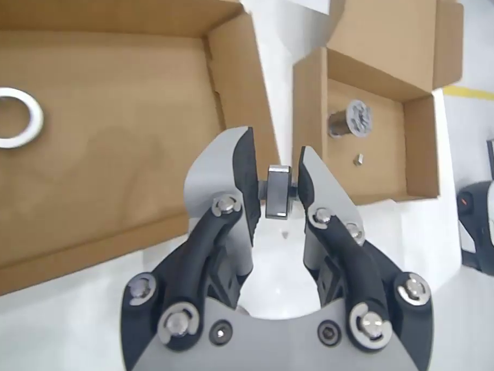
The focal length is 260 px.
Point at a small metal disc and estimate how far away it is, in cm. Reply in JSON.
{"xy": [276, 194], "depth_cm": 12.6}
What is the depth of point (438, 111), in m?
0.666
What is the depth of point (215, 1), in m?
0.273
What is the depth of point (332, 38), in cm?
36.0
